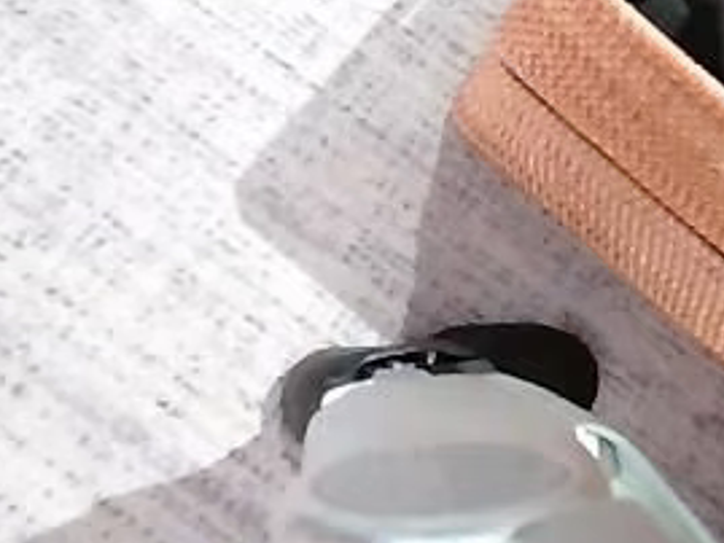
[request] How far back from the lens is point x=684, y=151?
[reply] 39.8 centimetres
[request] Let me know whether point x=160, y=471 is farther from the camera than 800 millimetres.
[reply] No
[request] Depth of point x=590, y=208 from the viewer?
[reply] 51.1 centimetres
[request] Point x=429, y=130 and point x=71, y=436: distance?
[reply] 31.1 centimetres
